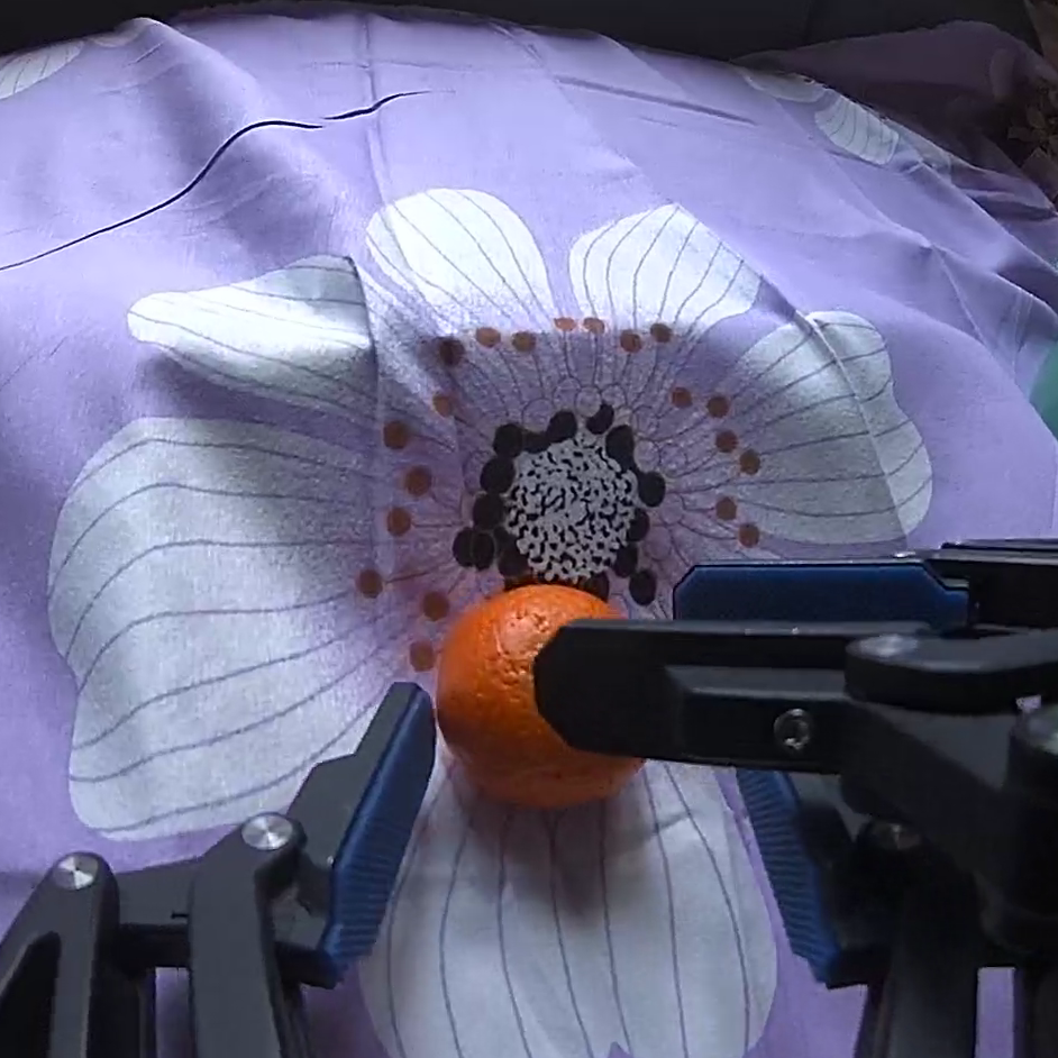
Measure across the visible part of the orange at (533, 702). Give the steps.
Real size ≈ 4.1 cm
Opposite edges: (518, 586), (548, 809)
Size in pixels = √((548 - 518)² + (809 - 586)²) = 225 px
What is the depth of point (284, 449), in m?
0.132
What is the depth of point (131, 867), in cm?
7.9
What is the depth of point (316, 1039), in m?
0.079
